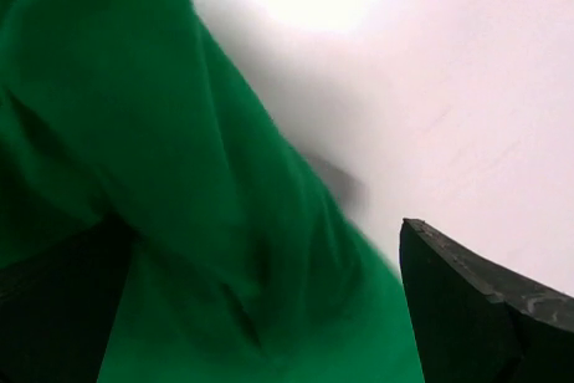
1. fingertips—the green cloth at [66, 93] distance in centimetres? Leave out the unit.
6.7
